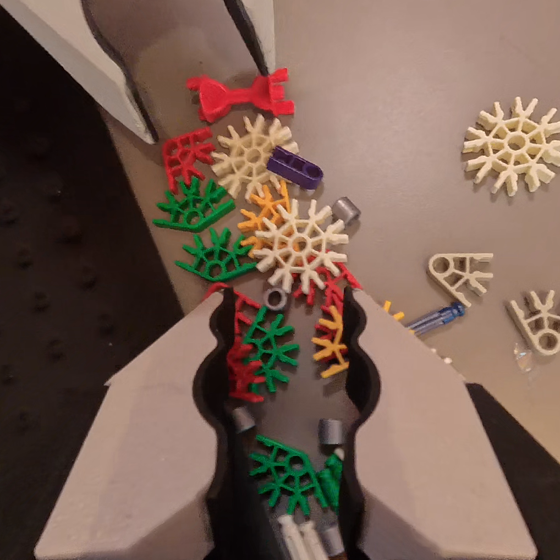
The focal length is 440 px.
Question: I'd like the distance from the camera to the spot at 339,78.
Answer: Roughly 208 millimetres.

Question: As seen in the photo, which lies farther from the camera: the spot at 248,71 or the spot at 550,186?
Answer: The spot at 248,71 is the farther one.

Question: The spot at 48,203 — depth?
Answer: Roughly 199 millimetres.

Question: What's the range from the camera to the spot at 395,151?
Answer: Around 194 millimetres.

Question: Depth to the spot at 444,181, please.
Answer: That's 186 millimetres.

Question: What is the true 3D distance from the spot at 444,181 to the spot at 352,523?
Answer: ~151 millimetres

